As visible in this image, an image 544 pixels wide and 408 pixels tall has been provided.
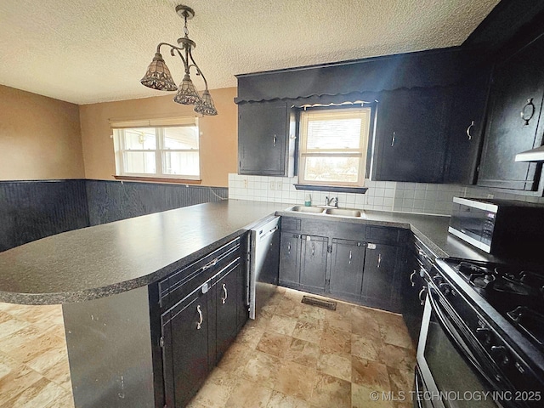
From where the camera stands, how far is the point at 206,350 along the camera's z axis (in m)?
1.33

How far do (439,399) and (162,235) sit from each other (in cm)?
157

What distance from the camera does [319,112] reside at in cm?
259

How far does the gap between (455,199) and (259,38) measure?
79.0 inches

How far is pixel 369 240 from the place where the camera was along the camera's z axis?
83.0 inches

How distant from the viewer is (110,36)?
6.16 feet

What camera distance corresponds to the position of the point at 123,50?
211 centimetres

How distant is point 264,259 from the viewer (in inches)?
80.4

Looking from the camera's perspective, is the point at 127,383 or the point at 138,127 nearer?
the point at 127,383

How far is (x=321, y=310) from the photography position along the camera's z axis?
7.11 feet

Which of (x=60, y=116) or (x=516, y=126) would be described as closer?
(x=516, y=126)

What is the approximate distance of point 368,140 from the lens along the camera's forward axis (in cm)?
247

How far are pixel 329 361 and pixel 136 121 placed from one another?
13.2 feet

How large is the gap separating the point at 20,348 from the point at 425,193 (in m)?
3.76

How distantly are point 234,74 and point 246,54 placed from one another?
0.49 meters

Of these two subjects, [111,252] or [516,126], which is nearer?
[111,252]

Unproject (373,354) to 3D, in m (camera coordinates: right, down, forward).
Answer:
(0.76, 1.13, 1.66)

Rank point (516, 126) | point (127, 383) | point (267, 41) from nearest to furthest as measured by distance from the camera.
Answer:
point (127, 383)
point (516, 126)
point (267, 41)

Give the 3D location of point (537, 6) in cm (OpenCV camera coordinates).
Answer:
(146, -108, 121)

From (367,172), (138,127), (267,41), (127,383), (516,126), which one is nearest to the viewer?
(127,383)

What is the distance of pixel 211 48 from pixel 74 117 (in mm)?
3354

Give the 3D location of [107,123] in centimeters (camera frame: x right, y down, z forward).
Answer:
(-278, -136, 374)

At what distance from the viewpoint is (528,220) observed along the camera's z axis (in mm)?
1241
